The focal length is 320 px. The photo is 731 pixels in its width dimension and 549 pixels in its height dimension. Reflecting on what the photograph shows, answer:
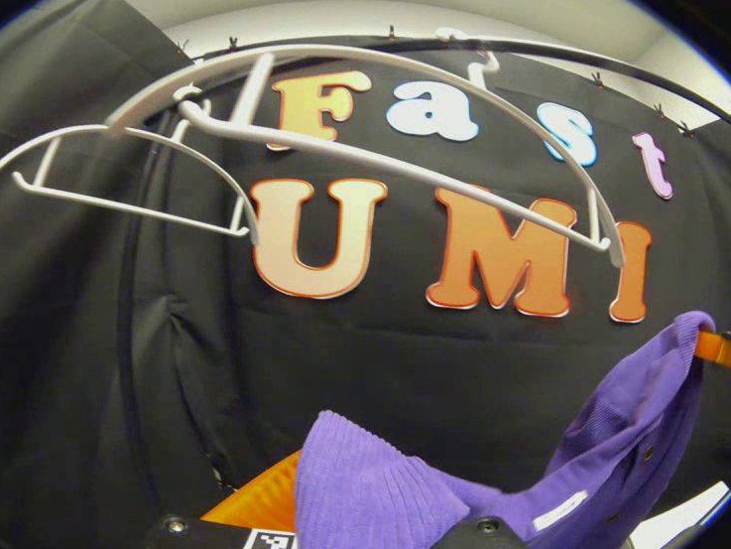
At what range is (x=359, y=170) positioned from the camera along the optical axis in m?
0.690

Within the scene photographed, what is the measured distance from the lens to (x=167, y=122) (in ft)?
0.993

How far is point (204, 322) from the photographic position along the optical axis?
72.9 cm

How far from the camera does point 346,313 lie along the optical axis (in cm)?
69.9

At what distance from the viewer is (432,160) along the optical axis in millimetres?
681

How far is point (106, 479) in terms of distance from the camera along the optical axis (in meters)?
0.401

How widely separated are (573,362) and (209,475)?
3.472 ft

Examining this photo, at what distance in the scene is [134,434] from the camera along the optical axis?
0.254m

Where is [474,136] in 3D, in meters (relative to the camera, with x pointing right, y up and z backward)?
(0.268, 0.379, -0.670)

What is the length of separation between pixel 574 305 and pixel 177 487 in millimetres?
1139

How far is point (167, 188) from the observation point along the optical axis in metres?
0.700

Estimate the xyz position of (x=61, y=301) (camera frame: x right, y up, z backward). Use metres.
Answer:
(-0.589, -0.045, -0.405)

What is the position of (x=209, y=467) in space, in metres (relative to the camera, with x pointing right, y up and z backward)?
(-0.444, -0.635, -0.682)

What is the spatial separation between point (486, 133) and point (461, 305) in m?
0.474

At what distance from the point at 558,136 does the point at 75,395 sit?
4.446 feet

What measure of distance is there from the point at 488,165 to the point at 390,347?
530mm

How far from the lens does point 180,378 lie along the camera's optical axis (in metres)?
0.680

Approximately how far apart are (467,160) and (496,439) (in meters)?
0.764
